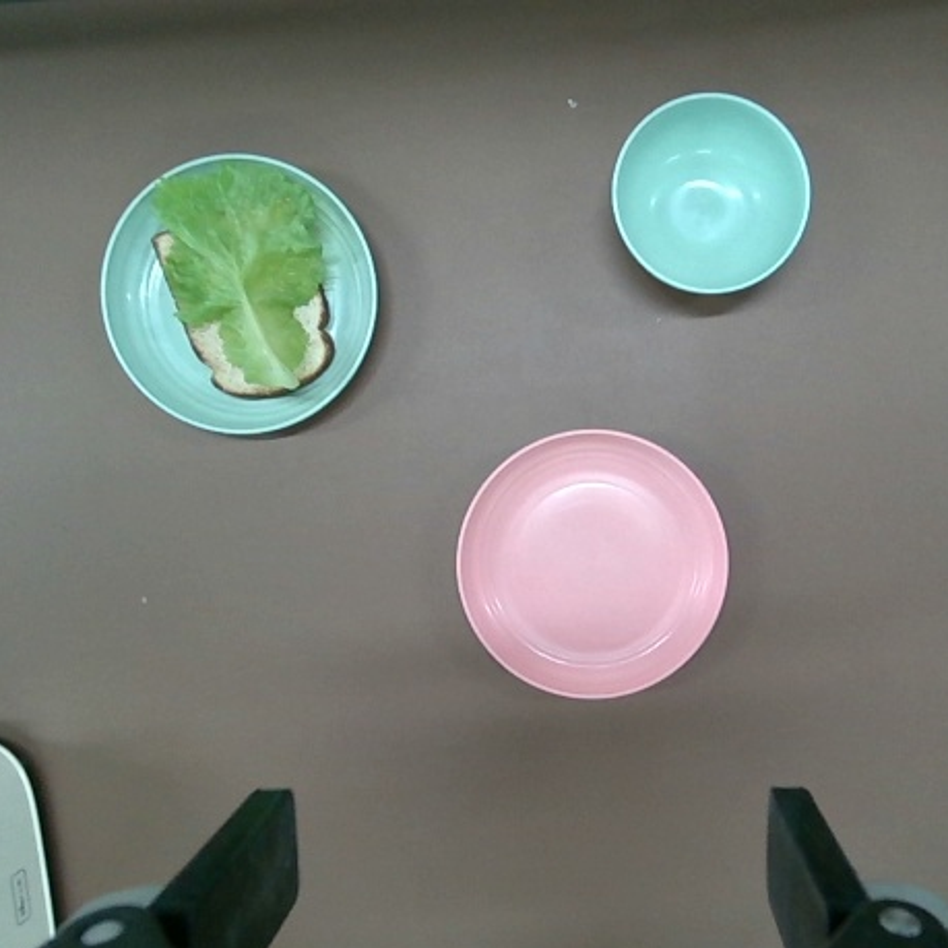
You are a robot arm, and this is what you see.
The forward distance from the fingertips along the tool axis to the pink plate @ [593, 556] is 0.434 metres.
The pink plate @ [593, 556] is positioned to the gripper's right.
